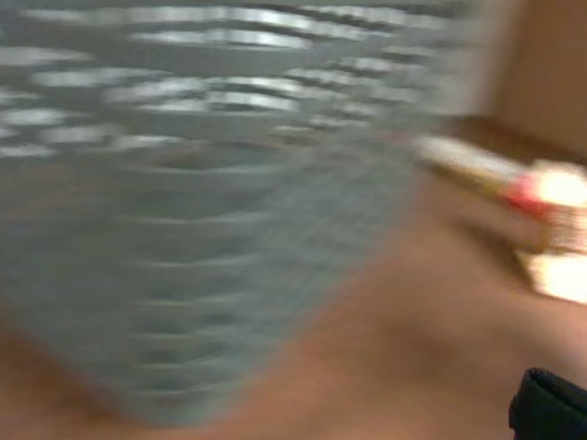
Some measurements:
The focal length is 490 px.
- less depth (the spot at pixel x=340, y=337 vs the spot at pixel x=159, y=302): the spot at pixel x=159, y=302
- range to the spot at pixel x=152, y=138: 18.2 cm
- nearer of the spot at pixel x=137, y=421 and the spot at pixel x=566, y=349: the spot at pixel x=137, y=421
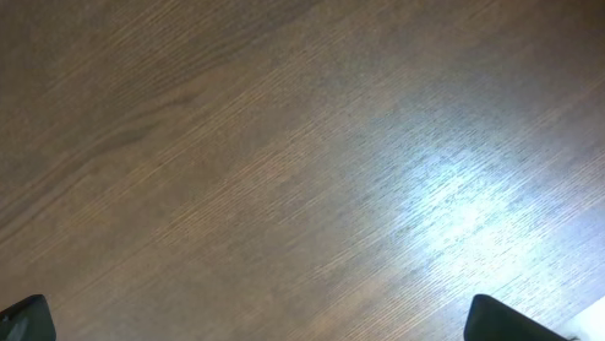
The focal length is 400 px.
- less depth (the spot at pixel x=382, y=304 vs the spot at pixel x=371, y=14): the spot at pixel x=371, y=14
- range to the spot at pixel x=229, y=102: 31.3 cm
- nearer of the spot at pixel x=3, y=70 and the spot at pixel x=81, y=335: the spot at pixel x=3, y=70
